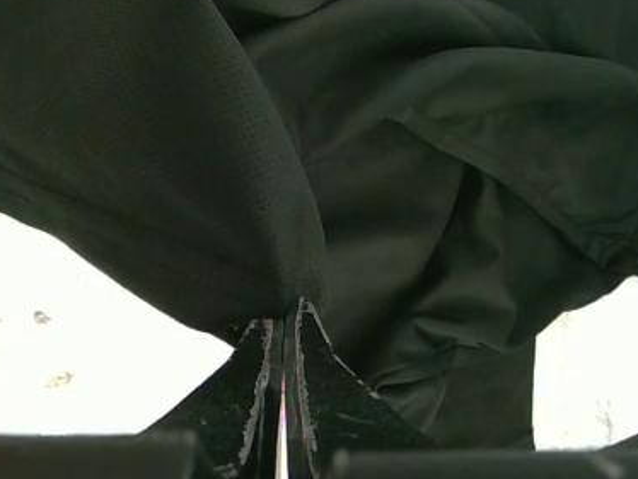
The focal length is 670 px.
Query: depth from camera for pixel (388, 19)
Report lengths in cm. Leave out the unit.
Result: 27.0
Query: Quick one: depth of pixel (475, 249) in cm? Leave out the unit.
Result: 33.9
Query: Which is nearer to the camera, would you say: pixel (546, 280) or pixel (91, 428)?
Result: pixel (91, 428)
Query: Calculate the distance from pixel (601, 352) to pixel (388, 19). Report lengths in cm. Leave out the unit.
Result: 31.6
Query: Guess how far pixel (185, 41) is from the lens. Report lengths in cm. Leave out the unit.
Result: 16.2
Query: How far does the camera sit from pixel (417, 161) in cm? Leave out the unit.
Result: 31.2
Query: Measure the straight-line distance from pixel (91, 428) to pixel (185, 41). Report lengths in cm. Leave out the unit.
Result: 15.6
